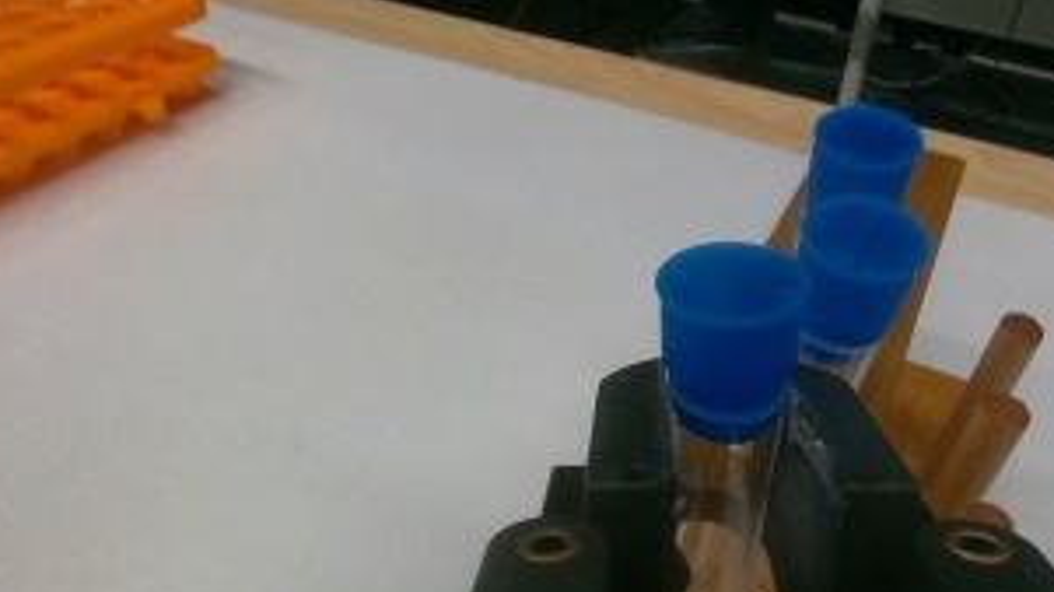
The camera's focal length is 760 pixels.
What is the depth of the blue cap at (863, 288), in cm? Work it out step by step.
Actual size ≈ 1.8 cm
Edge pixels: (863, 197), (863, 348)
Size in pixels = 348 - 197 = 151 px
Distance = focal length · actual size / size in pixels = 760 · 1.8 / 151 = 9.1 cm
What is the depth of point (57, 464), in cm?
22.0
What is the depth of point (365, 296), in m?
0.277
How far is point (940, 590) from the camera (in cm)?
6.6
